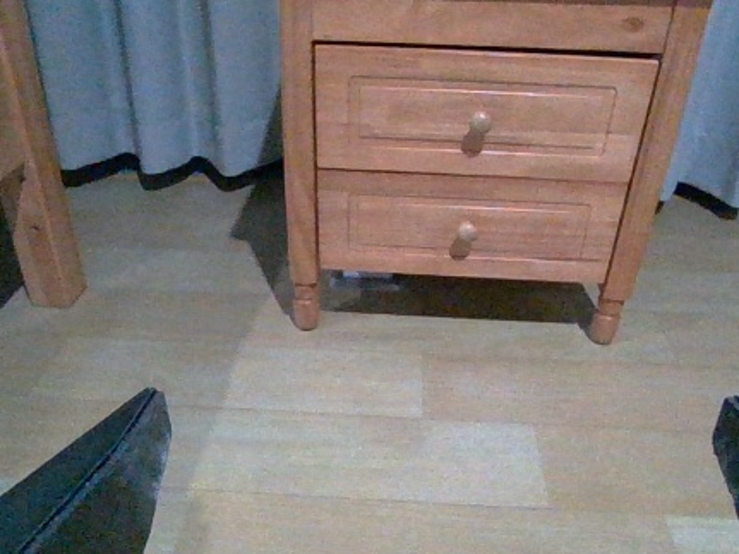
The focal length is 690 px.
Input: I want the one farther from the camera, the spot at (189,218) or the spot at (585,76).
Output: The spot at (189,218).
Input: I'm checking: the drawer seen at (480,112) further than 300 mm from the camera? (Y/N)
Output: Y.
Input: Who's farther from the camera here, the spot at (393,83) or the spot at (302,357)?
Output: The spot at (302,357).
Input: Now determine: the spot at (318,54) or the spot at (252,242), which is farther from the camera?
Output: The spot at (252,242).
